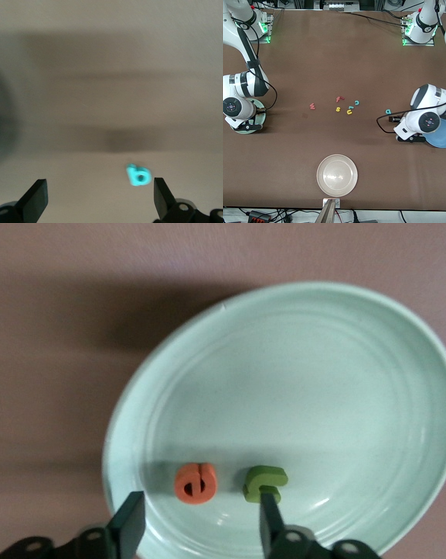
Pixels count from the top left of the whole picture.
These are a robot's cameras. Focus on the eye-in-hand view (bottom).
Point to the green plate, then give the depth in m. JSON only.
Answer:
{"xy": [323, 381], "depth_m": 0.167}

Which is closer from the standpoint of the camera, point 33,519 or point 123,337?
point 123,337

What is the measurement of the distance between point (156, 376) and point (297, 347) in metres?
0.07

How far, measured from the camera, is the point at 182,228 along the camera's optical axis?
13.5 centimetres

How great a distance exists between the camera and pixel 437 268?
0.515ft

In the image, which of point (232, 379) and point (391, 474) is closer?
point (232, 379)

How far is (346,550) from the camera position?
101mm

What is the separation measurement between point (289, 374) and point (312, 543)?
0.273ft

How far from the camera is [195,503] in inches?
6.82

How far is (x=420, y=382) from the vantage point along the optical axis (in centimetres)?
16.6

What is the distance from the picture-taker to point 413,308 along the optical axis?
6.42 inches

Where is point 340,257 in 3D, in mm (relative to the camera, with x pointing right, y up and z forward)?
(58, 66, 149)

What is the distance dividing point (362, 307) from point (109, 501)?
157 millimetres

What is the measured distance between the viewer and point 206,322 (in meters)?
0.13

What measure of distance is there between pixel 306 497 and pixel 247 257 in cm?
15.0

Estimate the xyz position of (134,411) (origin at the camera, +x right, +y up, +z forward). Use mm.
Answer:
(-42, -10, 144)

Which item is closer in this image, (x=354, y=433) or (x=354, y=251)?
(x=354, y=251)

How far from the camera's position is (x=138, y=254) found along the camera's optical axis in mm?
137
